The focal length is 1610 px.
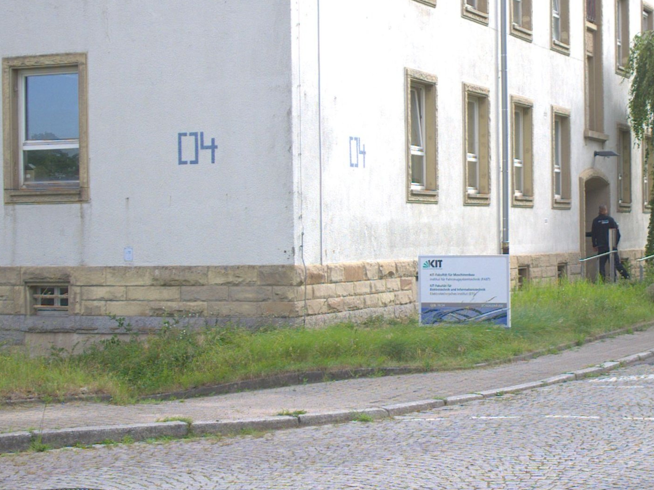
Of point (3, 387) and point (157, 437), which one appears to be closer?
point (157, 437)

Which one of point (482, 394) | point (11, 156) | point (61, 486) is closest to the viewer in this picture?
point (61, 486)

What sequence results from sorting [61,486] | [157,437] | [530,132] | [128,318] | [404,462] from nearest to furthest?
[61,486], [404,462], [157,437], [128,318], [530,132]

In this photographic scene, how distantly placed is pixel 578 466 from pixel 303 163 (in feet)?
41.9

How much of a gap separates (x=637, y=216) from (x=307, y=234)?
1982 cm

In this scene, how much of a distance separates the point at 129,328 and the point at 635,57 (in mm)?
21569

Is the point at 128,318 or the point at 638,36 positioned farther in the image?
the point at 638,36

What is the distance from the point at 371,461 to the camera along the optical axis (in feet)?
36.9

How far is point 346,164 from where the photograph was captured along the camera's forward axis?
24268 millimetres

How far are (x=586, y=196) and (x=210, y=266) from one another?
15.1 m

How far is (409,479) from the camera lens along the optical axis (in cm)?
1037

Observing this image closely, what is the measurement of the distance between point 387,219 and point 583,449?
558 inches

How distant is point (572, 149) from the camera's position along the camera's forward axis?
119 ft

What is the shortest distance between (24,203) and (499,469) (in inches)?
611

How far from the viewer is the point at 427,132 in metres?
28.4

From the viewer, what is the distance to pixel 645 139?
137 ft

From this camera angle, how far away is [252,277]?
2330 cm

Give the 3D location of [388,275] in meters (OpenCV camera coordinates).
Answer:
(0.98, 0.49, 25.61)

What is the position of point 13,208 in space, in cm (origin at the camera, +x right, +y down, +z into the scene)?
(-490, -56, 2512)

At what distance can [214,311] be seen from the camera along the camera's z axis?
2359cm

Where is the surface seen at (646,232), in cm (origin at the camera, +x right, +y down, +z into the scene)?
(840, -32, 4209)

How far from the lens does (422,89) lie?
27.1 metres

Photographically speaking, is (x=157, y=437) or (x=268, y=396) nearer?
(x=157, y=437)
